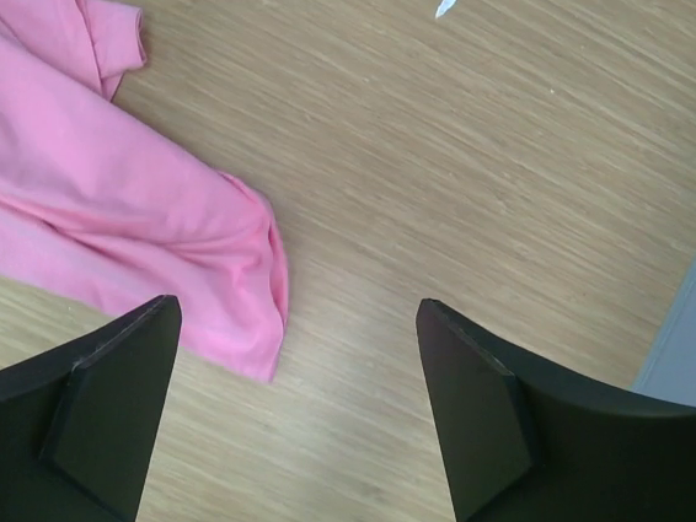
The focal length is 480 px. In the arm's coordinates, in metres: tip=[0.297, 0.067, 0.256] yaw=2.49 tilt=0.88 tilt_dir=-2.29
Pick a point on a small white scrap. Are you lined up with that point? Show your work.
Small white scrap: pixel (448, 1)
Where the gripper would land, going straight down: (276, 272)
Offset right in the image ≈ 0.140 m
Offset up in the image ≈ 0.225 m
Image right, in the arm's axes = (cos(yaw), sin(yaw)) = (cos(2.49), sin(2.49)) = (-0.795, 0.606)
Image up, in the arm's axes = (-sin(yaw), cos(yaw)) = (-0.606, -0.795)
Move = offset right × image right + offset up × image up = 0.140 × (-0.795, 0.606) + 0.225 × (-0.606, -0.795) = (-0.248, -0.094) m
New position = tip + move = (0.297, 0.067) + (-0.248, -0.094) = (0.049, -0.027) m
Distance to move = √((-0.248)² + (-0.094)²) = 0.265 m
Lined up (within 0.02 m)? 0.265 ≥ 0.02, so no
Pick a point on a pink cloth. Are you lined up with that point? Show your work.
Pink cloth: pixel (79, 204)
Where the gripper would land, going straight down: (276, 272)
Offset right in the image ≈ -0.138 m
Offset up in the image ≈ 0.048 m
Image right, in the arm's axes = (cos(yaw), sin(yaw)) = (cos(2.49), sin(2.49)) = (-0.795, 0.606)
Image up, in the arm's axes = (-sin(yaw), cos(yaw)) = (-0.606, -0.795)
Move = offset right × image right + offset up × image up = -0.138 × (-0.795, 0.606) + 0.048 × (-0.606, -0.795) = (0.081, -0.122) m
New position = tip + move = (0.297, 0.067) + (0.081, -0.122) = (0.378, -0.055) m
Distance to move = √(0.081² + (-0.122)²) = 0.146 m
Lined up (within 0.02 m)? 0.146 ≥ 0.02, so no
